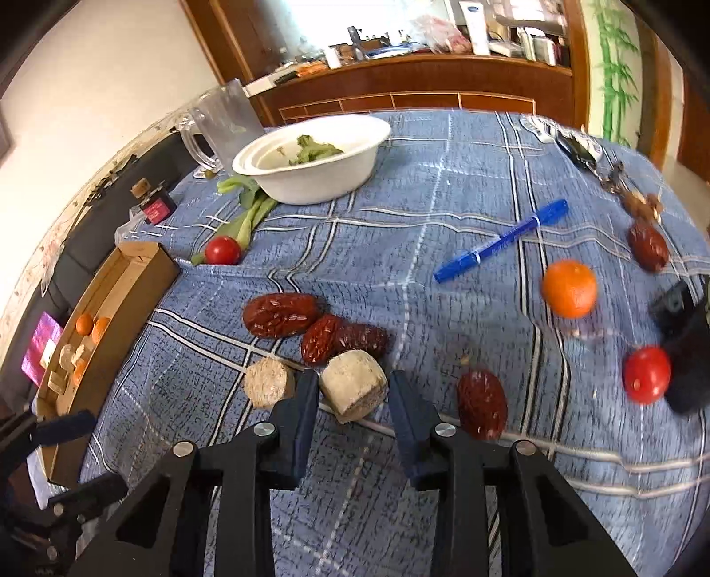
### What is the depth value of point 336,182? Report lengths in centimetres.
Close to 20.9 cm.

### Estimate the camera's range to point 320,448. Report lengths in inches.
Roughly 4.7 in.

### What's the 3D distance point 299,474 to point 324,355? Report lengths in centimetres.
About 7.5 cm, straight-line.

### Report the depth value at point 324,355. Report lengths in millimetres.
I'd say 138 mm.

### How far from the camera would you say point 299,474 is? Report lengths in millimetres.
About 67 mm from the camera.

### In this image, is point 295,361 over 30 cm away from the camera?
No.

